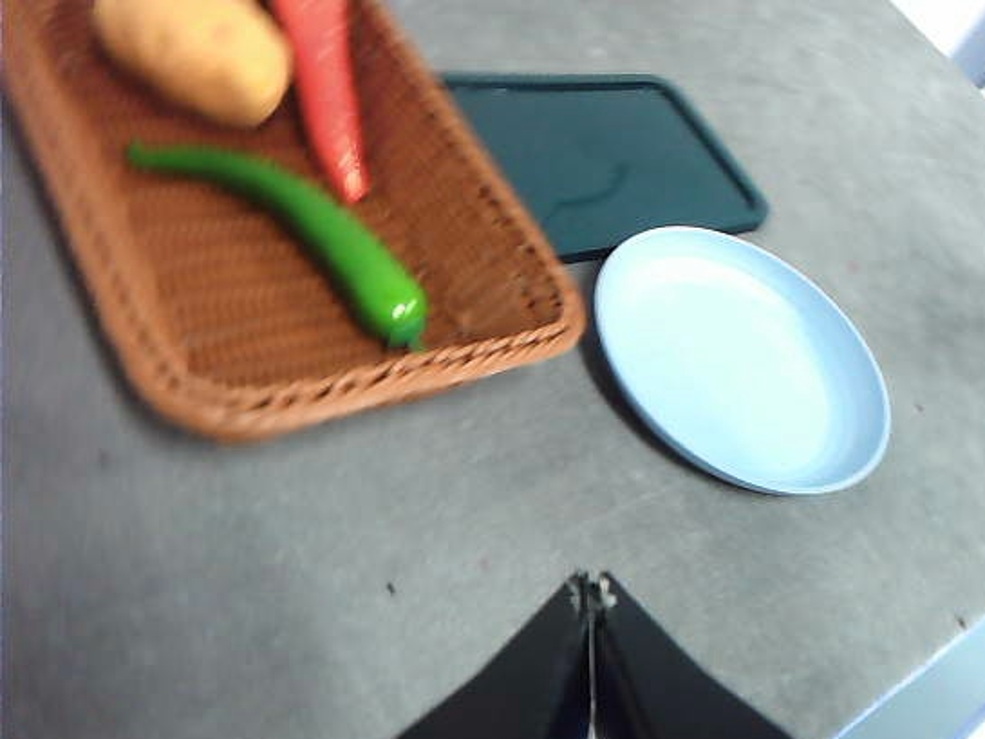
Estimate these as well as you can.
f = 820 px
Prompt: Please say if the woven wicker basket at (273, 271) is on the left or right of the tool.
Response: Left

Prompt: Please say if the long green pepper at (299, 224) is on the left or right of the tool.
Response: Left

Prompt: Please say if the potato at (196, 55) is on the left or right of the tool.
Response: Left

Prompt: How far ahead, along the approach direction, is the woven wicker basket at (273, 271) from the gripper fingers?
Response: About 292 millimeters

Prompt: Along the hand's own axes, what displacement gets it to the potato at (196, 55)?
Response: Left: 185 millimeters, then up: 102 millimeters, then forward: 315 millimeters

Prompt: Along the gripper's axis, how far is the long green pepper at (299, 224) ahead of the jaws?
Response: About 296 millimeters

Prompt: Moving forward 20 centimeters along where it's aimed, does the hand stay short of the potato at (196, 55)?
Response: Yep

